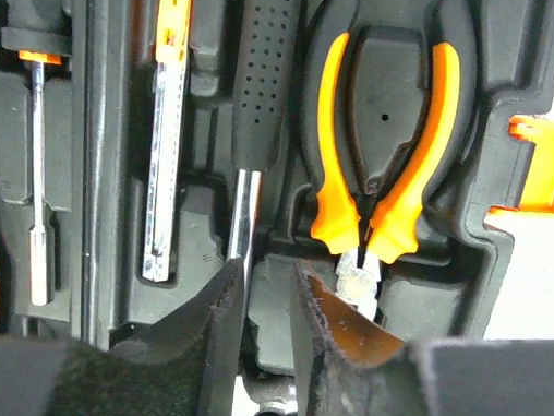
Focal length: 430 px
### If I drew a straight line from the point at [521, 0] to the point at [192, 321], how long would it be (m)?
0.137 meters

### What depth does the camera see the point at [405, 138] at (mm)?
155 millimeters

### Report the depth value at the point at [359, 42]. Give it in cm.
14.9 centimeters

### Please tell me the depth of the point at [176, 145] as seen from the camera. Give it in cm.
15.6 centimeters

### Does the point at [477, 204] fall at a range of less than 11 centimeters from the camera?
no

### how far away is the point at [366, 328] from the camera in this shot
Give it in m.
0.086 meters

